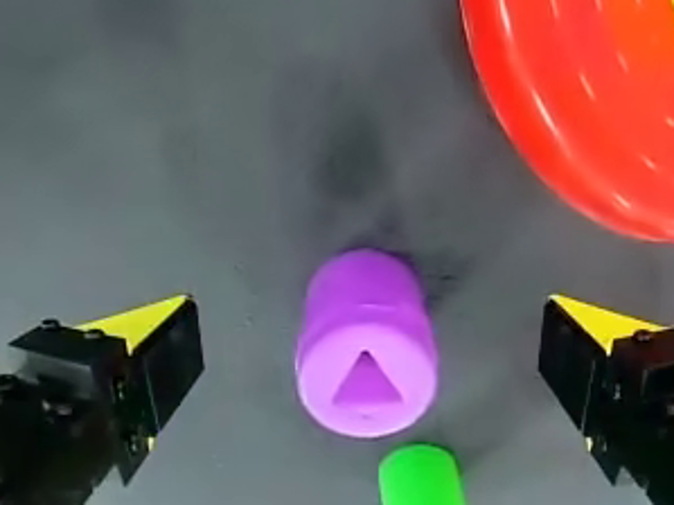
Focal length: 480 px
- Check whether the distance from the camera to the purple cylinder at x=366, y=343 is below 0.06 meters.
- no
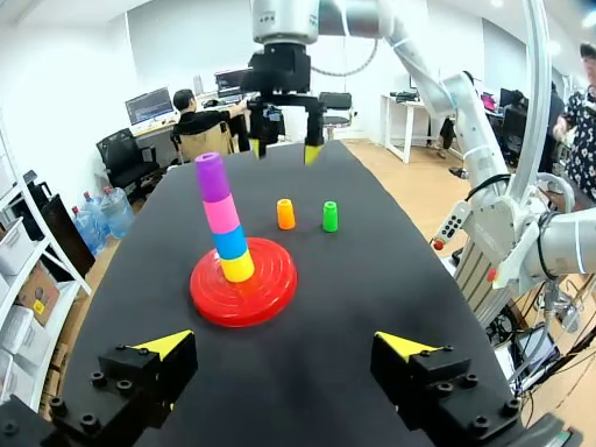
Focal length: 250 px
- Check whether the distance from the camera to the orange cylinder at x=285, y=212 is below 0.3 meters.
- no
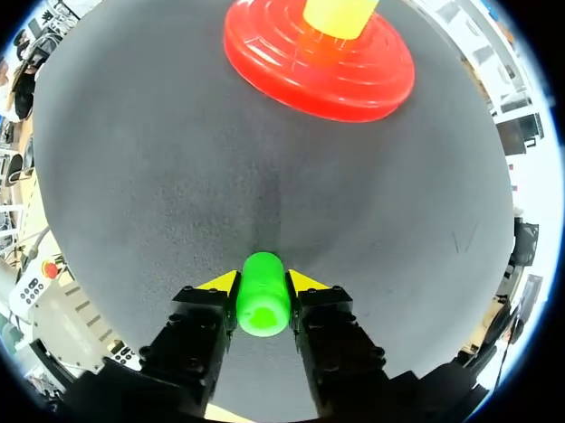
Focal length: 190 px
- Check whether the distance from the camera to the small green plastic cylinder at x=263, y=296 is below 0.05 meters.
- no
